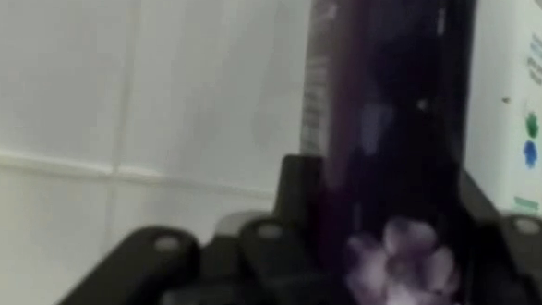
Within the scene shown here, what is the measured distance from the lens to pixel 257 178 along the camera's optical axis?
0.306 m

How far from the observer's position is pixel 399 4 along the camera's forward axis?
0.137m

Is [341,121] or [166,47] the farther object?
[166,47]

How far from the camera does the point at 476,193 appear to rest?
0.486ft

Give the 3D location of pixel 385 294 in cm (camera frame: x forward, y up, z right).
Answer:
(14.4, -2.9, 2.4)

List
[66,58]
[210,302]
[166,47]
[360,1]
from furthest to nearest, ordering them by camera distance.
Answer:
[166,47]
[66,58]
[360,1]
[210,302]

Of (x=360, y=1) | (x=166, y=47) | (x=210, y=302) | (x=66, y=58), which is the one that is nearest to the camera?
(x=210, y=302)

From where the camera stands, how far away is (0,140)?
0.214 metres

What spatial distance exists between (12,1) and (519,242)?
0.169 metres

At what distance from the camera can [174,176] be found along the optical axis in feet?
0.885

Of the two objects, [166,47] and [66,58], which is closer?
[66,58]

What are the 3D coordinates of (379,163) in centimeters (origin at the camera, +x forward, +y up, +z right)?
(14.1, -0.2, 2.2)

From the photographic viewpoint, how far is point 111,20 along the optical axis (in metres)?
0.244

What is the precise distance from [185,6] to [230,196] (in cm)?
8.3

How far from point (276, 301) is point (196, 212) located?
183 millimetres

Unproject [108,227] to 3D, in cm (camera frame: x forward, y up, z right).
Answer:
(24.6, -2.7, -5.9)

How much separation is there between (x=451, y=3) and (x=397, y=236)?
49 millimetres

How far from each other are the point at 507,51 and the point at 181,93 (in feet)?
0.407

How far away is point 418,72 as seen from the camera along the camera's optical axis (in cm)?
13.8

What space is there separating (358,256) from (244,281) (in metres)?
0.034

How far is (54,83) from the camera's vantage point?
0.746 feet

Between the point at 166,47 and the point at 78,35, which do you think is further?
the point at 166,47

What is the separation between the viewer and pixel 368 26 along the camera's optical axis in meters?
0.139
